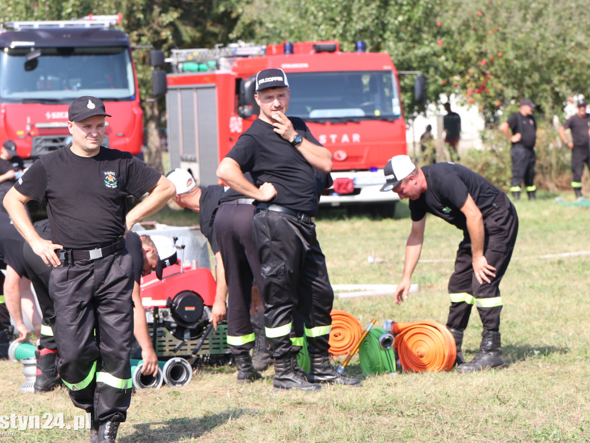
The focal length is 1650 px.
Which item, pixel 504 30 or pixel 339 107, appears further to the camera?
pixel 504 30

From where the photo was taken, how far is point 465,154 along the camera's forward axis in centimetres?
3586

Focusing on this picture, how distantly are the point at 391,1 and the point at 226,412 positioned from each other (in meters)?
29.1

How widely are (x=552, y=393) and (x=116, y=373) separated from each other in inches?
121

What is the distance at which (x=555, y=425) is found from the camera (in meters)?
9.36

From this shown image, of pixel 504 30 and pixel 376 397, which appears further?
pixel 504 30

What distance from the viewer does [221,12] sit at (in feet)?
167

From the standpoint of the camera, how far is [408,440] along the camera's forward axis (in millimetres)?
9129

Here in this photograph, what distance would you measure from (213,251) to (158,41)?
3525cm

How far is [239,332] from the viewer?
1201cm

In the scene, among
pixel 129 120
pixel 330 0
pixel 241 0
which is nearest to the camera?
pixel 129 120

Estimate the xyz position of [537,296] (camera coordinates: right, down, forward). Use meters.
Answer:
(2.47, 0.76, 16.83)

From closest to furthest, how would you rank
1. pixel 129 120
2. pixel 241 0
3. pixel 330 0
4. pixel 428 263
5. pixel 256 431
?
pixel 256 431
pixel 428 263
pixel 129 120
pixel 330 0
pixel 241 0

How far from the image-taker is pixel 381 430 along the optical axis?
9492mm

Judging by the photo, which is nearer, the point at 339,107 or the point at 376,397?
the point at 376,397

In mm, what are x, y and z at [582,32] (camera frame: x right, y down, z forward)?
(7442, -4880, 42807)

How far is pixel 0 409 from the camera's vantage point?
10.9m

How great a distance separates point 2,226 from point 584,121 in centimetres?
2201

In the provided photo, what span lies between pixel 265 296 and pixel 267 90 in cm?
138

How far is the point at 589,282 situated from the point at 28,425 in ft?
30.0

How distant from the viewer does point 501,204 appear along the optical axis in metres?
12.2

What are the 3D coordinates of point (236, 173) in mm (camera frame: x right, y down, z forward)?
(-380, -311, 10775)

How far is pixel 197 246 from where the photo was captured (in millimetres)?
15749
